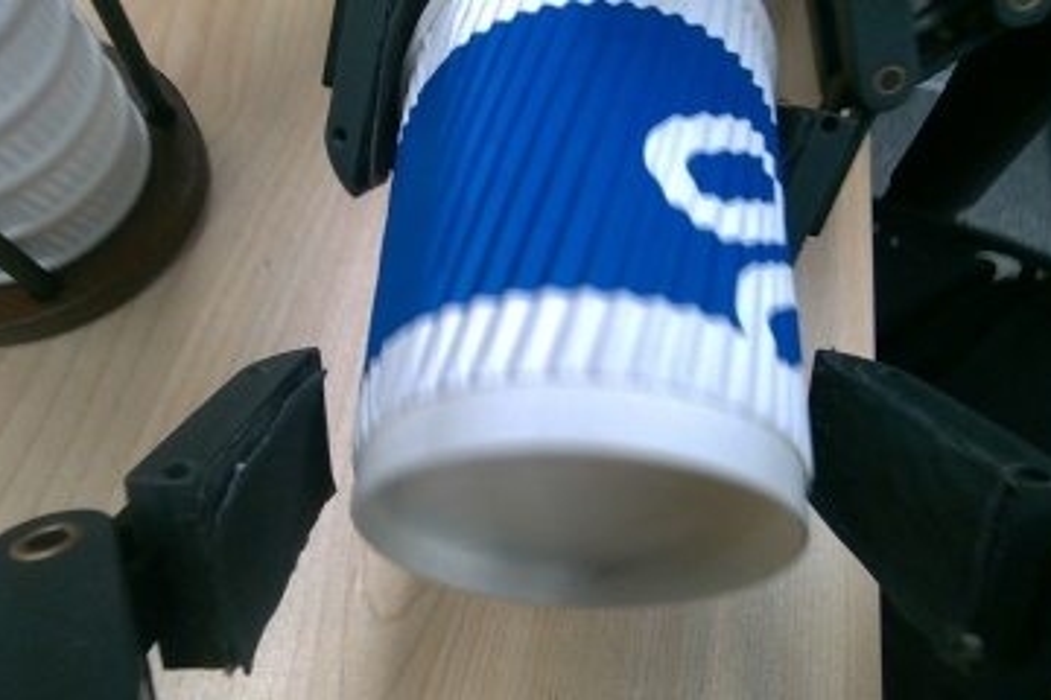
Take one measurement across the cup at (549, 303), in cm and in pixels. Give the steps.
Real span: about 5.6 cm
Edges: (375, 303), (795, 303)
Span in the image = 795 - 375 = 420 px
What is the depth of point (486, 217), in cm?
7.9
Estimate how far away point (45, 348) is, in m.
0.176
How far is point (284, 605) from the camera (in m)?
0.156
